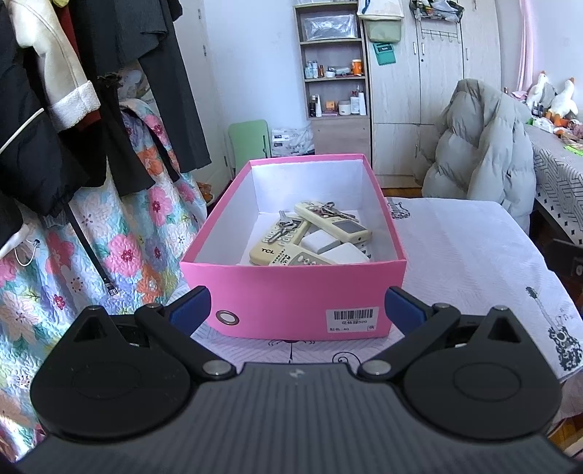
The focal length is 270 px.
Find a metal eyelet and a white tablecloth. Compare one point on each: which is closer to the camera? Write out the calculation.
Metal eyelet: at (228, 317), depth ≈ 26.6 cm
White tablecloth: at (466, 255), depth ≈ 35.2 cm
Compare the depths: 26.6 < 35.2
Answer: metal eyelet
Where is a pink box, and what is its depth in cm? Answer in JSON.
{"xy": [292, 292], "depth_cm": 23.2}
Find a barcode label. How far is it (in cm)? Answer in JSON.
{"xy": [352, 319], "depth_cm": 24.4}
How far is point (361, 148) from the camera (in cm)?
204.7
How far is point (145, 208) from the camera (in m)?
0.997
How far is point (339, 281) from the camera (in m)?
0.219
